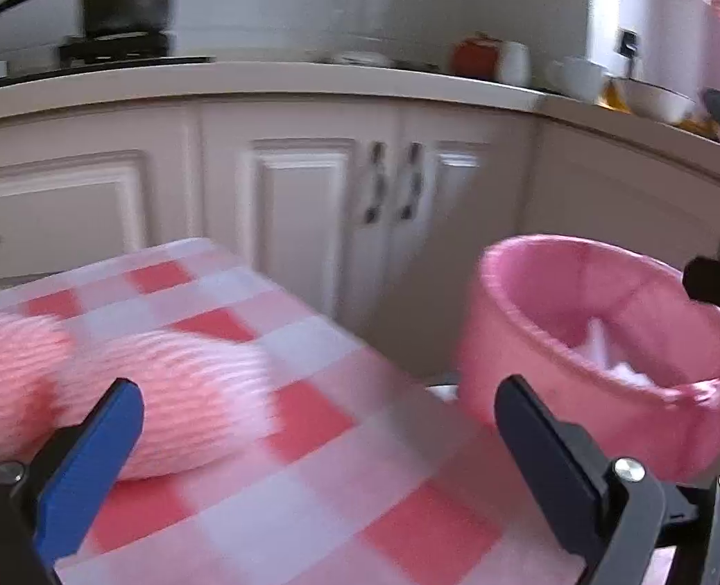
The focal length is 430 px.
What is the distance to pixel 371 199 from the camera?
654mm

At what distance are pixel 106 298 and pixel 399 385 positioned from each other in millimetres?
269

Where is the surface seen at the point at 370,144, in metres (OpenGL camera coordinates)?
(0.017, 0.218, -0.606)

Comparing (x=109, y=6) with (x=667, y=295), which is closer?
(x=667, y=295)

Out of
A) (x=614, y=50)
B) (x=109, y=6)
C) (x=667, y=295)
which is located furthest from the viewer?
(x=614, y=50)

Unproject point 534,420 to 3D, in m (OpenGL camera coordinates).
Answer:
(0.042, -0.031, -0.094)

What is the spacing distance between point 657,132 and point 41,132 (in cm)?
83.9

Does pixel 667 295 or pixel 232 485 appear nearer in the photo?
pixel 232 485

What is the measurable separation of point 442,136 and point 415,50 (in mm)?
664

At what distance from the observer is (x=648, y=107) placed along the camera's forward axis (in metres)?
0.50

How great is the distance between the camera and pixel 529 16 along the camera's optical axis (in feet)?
2.87

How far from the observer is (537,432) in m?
0.09

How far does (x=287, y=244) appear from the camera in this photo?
2.084 ft

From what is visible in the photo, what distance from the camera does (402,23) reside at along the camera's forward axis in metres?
1.06

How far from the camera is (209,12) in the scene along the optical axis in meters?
0.85

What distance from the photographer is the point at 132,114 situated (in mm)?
446

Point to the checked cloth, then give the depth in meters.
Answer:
(322, 534), 0.187 meters

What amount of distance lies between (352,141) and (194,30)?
0.64 m
